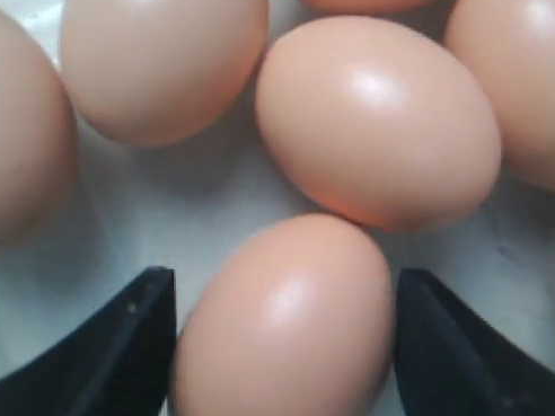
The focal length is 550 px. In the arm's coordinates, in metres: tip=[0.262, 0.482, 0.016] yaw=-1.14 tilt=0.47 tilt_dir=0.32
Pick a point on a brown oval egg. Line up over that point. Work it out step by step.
Brown oval egg: at (164, 31)
Going straight down, the gripper lands at: (289, 306)
Gap right in the image: about -0.026 m
Gap up in the image: about 0.054 m
Image right, in the arm's axes = (cos(yaw), sin(yaw)) = (cos(-1.14), sin(-1.14)) = (0.418, -0.909)
Image up, in the arm's axes = (-sin(yaw), cos(yaw)) = (0.909, 0.418)
Move = gap right * image right + gap up * image up = -0.026 * (0.418, -0.909) + 0.054 * (0.909, 0.418) = (0.038, 0.046) m
Target = tip + move = (0.262, 0.482) + (0.038, 0.046) = (0.300, 0.528) m
Distance to move = sqrt(0.038^2 + 0.046^2) = 0.060 m
Lined up before the move (within 0.02 m)? 0.060 >= 0.02, so no
